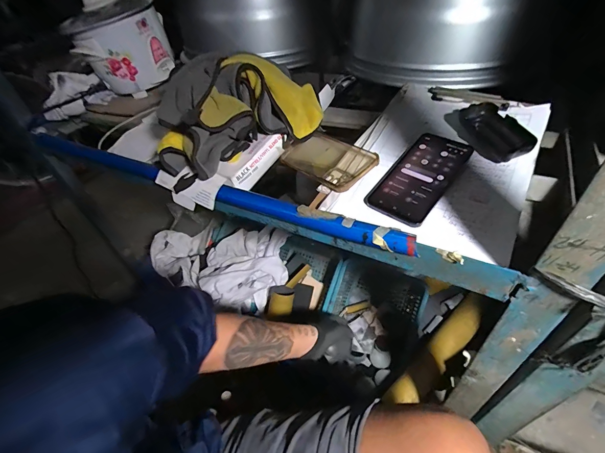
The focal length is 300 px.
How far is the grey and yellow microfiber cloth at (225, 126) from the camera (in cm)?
47.1
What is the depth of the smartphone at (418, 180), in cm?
41.4
